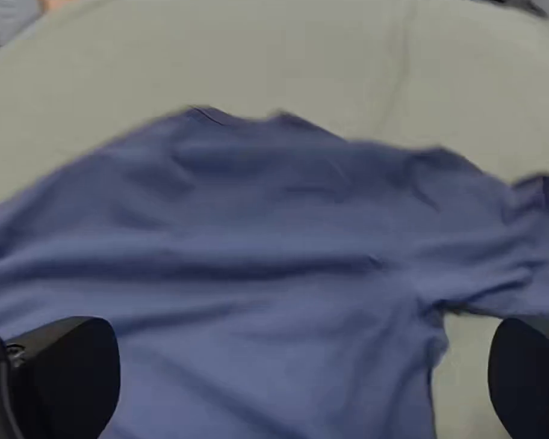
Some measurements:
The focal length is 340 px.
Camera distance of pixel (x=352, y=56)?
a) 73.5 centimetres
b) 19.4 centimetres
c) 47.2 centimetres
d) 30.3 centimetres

c)

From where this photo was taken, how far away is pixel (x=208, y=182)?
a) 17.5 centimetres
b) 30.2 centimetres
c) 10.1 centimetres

b)

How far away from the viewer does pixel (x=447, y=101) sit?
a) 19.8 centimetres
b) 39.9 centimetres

b)

